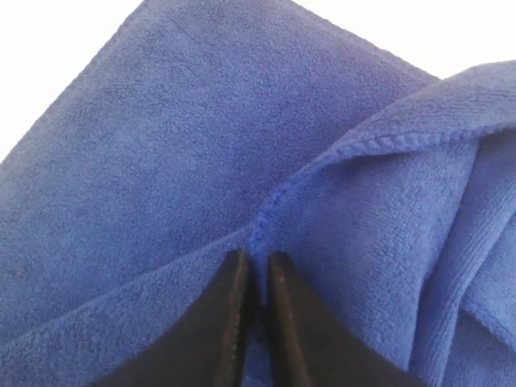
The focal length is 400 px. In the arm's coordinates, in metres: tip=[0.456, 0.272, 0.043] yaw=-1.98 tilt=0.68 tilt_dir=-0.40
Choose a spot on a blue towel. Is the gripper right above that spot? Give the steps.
Blue towel: at (234, 124)
Spot straight below the gripper: (254, 287)
Offset right in the image ≈ -0.009 m
Offset up in the image ≈ 0.066 m
Image right, in the arm's axes = (cos(yaw), sin(yaw)) = (cos(-1.98), sin(-1.98)) = (-0.398, -0.917)
Image up, in the arm's axes = (-sin(yaw), cos(yaw)) = (0.917, -0.398)
Move = offset right × image right + offset up × image up = -0.009 × (-0.398, -0.917) + 0.066 × (0.917, -0.398) = (0.064, -0.018) m
Goal = tip + move = (0.456, 0.272) + (0.064, -0.018) = (0.520, 0.254) m
Distance to move = √(0.064² + (-0.018)²) = 0.066 m
Lined up (within 0.02 m)? 0.066 ≥ 0.02, so no
